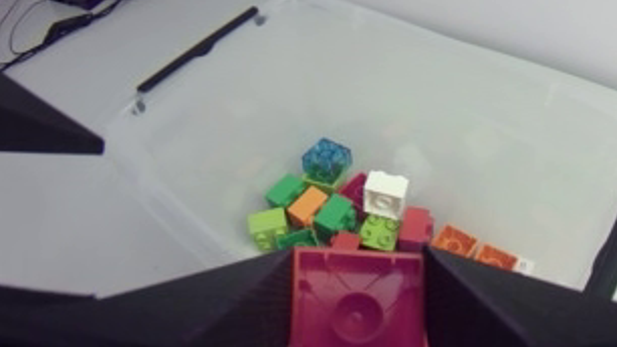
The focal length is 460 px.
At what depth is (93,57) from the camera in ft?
2.251

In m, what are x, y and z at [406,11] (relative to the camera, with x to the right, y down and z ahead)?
(0.129, -0.218, 0.580)

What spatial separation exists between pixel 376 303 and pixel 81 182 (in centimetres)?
49.7

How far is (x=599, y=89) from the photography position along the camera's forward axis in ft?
1.475

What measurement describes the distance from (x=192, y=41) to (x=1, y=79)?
50.0cm

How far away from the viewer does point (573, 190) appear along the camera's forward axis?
0.249 metres

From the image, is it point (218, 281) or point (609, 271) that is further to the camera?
point (609, 271)

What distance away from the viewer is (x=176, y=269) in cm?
40.7

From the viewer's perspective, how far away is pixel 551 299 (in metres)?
0.058

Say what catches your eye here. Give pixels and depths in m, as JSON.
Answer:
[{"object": "square red duplo brick", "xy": [357, 315], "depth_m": 0.098}]

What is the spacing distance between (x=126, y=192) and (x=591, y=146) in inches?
17.51

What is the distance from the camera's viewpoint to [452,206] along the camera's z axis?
13.12 inches

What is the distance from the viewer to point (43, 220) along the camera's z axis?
1.562 ft

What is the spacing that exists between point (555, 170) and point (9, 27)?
3.722 ft

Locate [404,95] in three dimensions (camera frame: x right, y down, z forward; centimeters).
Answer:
(6.2, -5.1, 29.2)

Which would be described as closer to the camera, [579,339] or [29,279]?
[579,339]

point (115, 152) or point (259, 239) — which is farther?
point (259, 239)

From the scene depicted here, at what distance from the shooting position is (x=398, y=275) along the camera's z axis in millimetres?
99
